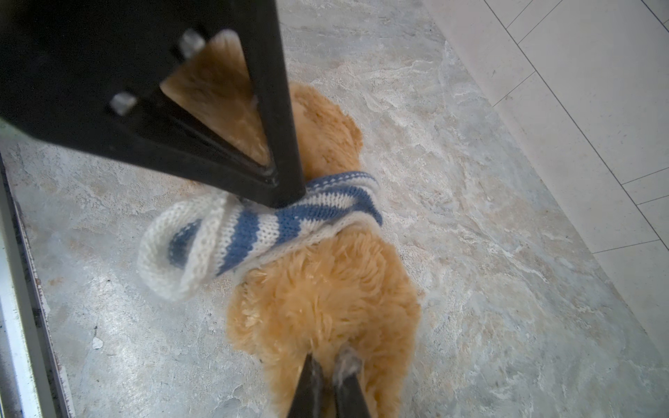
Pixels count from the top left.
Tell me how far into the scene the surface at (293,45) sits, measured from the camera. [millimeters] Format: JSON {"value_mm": 359}
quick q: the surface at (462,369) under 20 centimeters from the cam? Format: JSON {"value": false}
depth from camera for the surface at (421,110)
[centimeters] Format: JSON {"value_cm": 40.7}
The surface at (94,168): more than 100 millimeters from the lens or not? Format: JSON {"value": true}
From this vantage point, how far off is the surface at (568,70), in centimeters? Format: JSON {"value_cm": 40.8}
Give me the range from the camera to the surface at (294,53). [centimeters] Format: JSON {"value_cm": 35.5}
